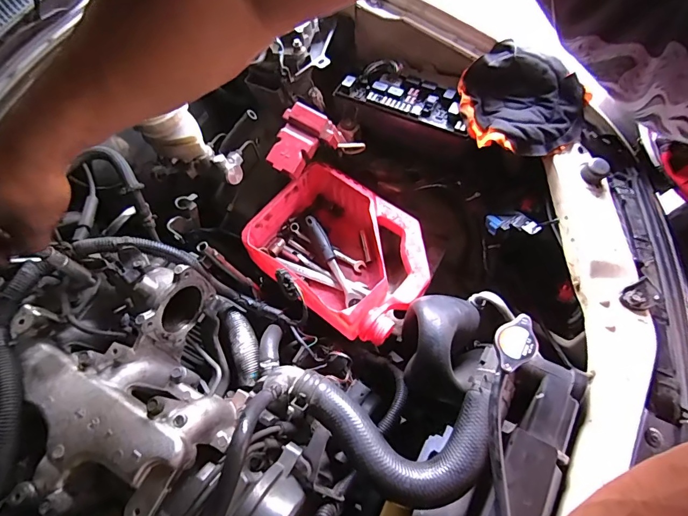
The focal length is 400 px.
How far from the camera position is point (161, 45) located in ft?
0.99

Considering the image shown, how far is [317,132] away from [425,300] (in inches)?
11.00

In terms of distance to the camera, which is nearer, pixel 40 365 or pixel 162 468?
pixel 162 468

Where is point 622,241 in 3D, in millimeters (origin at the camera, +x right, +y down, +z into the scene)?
(355, -22, 516)

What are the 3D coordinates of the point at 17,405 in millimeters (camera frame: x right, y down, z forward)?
(-317, 143, 393)

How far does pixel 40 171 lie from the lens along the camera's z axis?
33.2 cm

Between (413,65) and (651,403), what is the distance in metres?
0.59

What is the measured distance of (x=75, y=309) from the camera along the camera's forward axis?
46.6 cm

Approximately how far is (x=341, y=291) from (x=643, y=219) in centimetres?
44.8

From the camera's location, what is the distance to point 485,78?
580 millimetres

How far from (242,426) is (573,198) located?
0.50 meters

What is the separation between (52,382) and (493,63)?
0.66m

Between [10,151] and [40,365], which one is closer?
[10,151]

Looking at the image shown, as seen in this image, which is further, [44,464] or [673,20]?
[44,464]

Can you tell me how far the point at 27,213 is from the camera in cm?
34.1

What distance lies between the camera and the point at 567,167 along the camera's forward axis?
56.2cm

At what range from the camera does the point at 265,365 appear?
529 millimetres

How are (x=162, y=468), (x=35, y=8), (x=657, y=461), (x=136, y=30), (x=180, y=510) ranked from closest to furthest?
(x=657, y=461), (x=136, y=30), (x=162, y=468), (x=180, y=510), (x=35, y=8)

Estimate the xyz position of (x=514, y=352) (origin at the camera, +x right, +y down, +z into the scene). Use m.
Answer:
(0.177, 0.098, 0.420)

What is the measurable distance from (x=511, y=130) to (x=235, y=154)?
0.40 metres

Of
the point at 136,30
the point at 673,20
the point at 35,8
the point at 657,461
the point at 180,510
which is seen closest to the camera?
the point at 673,20

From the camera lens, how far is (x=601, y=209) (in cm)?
53.7

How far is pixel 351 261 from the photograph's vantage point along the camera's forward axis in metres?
0.70
